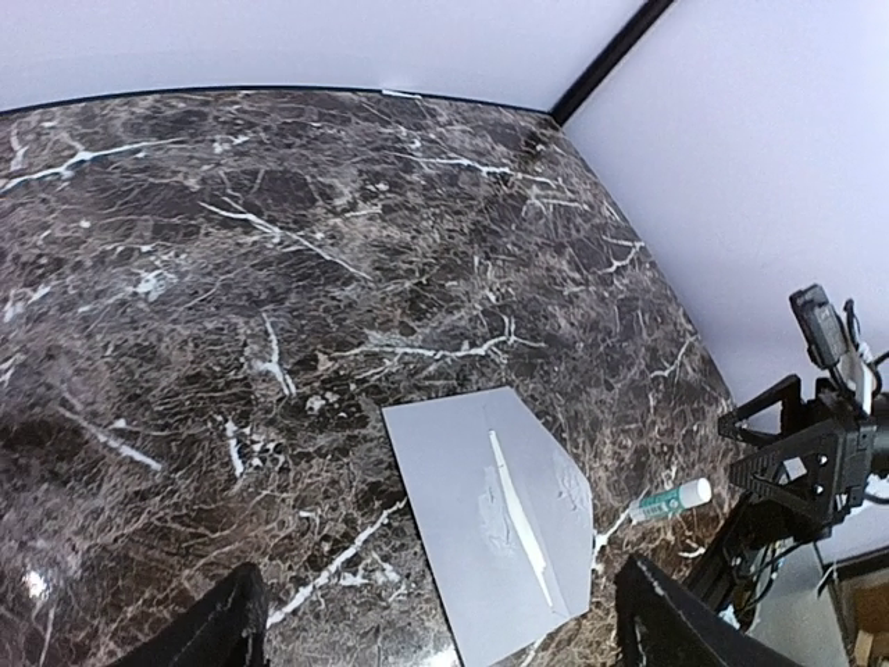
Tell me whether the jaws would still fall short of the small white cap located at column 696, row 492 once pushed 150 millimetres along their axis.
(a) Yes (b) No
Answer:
(a)
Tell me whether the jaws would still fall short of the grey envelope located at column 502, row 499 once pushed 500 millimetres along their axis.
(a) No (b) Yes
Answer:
(a)
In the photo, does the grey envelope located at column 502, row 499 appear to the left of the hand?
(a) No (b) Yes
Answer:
(a)
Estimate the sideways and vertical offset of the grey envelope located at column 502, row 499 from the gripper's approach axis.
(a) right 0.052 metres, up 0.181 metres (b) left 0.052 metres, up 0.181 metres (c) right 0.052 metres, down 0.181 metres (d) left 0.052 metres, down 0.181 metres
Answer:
(c)
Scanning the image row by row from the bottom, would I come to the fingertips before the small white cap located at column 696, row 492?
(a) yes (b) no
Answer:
(a)
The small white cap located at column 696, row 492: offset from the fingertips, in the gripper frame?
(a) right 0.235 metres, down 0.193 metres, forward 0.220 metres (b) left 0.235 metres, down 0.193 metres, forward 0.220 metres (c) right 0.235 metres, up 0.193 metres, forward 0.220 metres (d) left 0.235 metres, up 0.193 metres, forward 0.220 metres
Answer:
(a)
